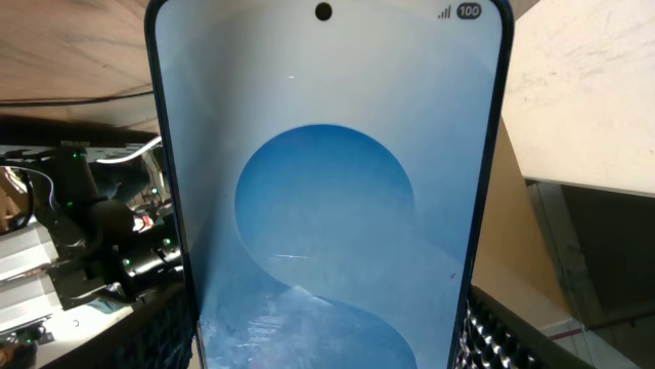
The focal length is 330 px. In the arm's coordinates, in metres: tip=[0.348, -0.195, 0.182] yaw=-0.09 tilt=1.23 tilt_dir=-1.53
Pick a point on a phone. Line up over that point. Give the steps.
Phone: at (331, 97)
Going straight down, the gripper lands at: (326, 302)
Offset right in the image ≈ 0.020 m
Offset up in the image ≈ 0.018 m
Image right, in the arm's axes = (cos(yaw), sin(yaw)) = (cos(-0.09), sin(-0.09)) = (0.996, -0.090)
Image up, in the arm's axes = (-sin(yaw), cos(yaw)) = (0.090, 0.996)
Move = offset right * image right + offset up * image up = 0.020 * (0.996, -0.090) + 0.018 * (0.090, 0.996) = (0.022, 0.016) m
Goal = tip + move = (0.348, -0.195) + (0.022, 0.016) = (0.370, -0.179) m
Distance to move = sqrt(0.022^2 + 0.016^2) = 0.027 m
Lined up before moving (within 0.02 m)? 0.027 >= 0.02, so no
